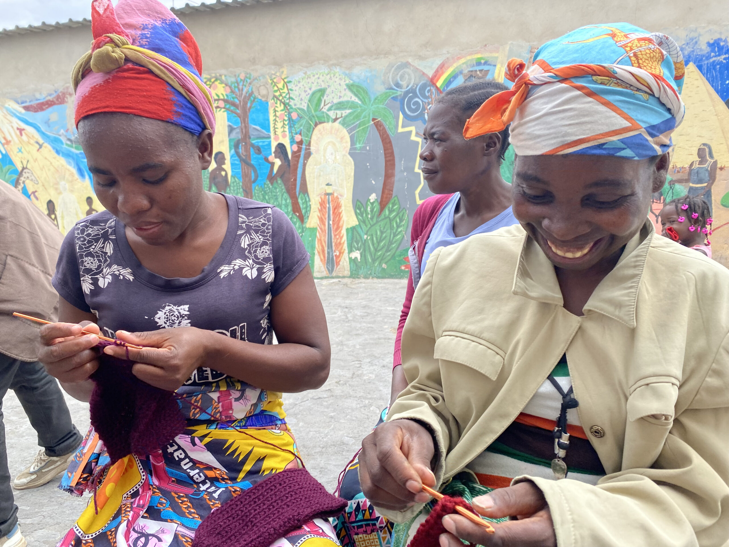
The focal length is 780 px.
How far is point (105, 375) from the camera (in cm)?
133.3
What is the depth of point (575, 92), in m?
1.117
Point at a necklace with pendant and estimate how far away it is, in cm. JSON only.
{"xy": [561, 430], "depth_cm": 119.1}
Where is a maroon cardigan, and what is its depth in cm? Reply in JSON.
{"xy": [415, 257], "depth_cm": 183.3}
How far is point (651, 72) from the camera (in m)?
1.116
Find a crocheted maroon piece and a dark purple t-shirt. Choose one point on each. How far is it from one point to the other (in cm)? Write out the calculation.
Crocheted maroon piece: pixel (131, 410), depth ≈ 134.6 cm
Dark purple t-shirt: pixel (192, 298), depth ≈ 139.4 cm
Difference across the image ≈ 21.5 cm
Depth difference = 139.4 - 134.6 = 4.8 cm
Distance = √(difference across the image² + depth difference²) = √(21.5² + 4.8²) = 22.0 cm
